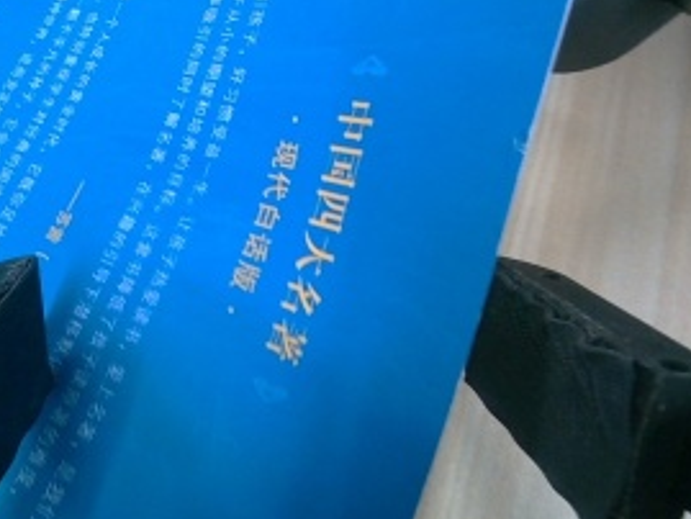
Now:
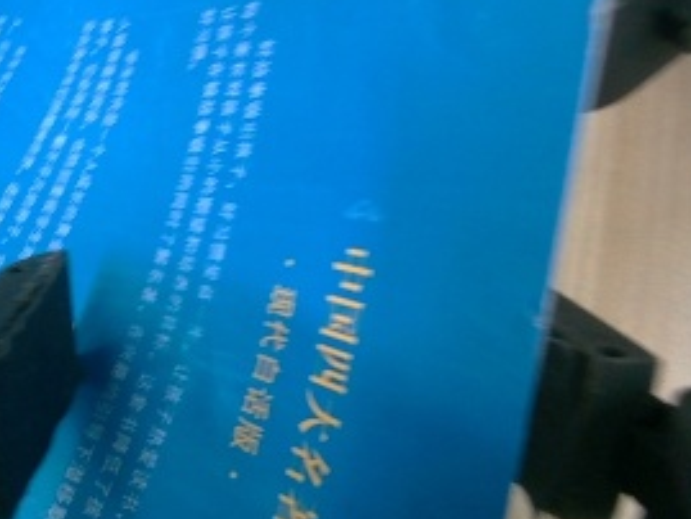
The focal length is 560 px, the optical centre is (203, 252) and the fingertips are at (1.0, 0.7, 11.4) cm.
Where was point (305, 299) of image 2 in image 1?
[308, 151]
